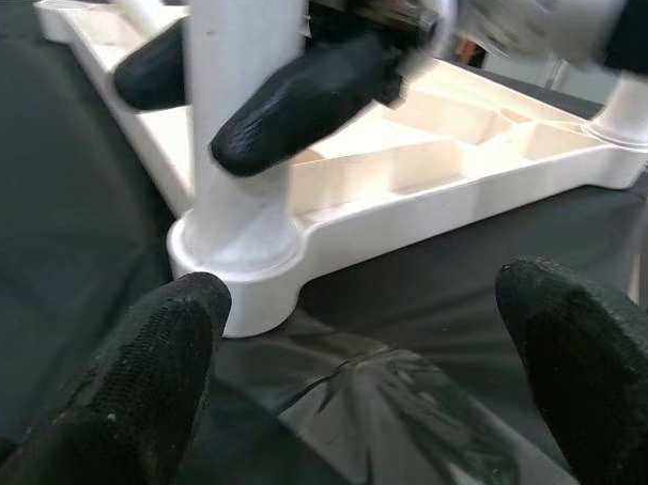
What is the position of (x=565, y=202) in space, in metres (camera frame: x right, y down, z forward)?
(0.210, -0.035, 0.372)

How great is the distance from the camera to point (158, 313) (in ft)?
0.252

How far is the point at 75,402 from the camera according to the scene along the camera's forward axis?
0.059m

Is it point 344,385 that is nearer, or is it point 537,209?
point 344,385

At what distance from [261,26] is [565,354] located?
0.116 m

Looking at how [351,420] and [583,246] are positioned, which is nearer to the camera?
[351,420]

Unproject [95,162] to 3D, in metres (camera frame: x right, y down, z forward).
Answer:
(-0.161, -0.056, 0.308)

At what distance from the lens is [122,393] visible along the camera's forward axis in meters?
0.062

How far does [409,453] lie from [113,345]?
0.441 ft

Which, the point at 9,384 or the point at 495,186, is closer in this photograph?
the point at 9,384

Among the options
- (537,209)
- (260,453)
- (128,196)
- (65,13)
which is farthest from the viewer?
(65,13)

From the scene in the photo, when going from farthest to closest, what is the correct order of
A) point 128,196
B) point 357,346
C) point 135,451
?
point 128,196, point 357,346, point 135,451

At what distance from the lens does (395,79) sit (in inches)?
5.94

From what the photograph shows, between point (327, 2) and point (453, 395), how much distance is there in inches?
6.56

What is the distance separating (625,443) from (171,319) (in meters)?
0.072

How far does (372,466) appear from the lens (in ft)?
0.531

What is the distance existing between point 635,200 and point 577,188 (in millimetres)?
53

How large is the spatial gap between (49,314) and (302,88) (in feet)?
0.520

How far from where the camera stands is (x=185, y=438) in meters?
0.077

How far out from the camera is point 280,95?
118mm

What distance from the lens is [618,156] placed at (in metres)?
0.386

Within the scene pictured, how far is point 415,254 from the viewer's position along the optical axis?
0.900 ft

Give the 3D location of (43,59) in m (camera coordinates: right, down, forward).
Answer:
(-0.302, -0.198, 0.470)
